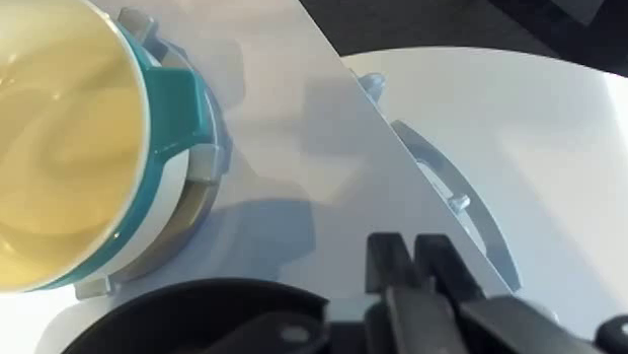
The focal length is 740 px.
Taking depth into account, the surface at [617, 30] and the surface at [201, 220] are 105 cm apart.
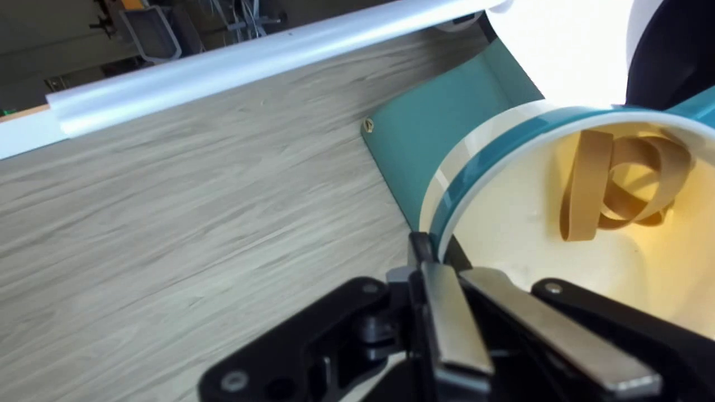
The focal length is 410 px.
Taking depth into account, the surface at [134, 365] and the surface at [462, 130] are 121 cm apart.
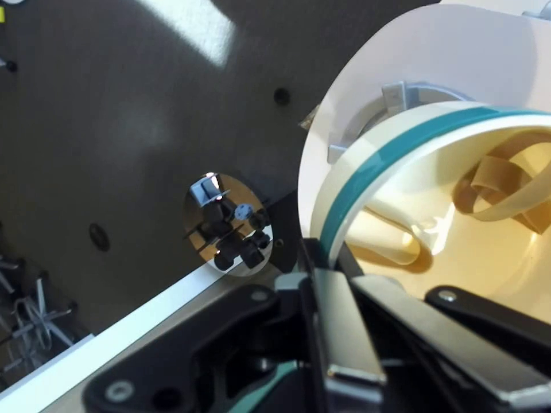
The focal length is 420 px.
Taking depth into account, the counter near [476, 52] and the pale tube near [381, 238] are 20 cm apart.
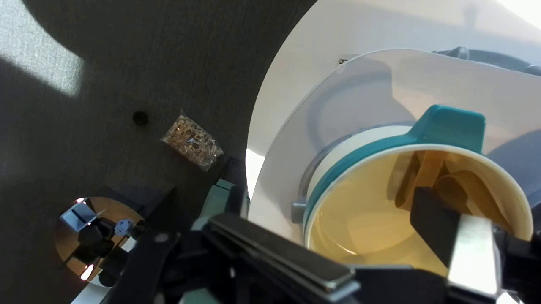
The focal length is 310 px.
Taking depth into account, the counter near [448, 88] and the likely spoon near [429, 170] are 8 cm apart.
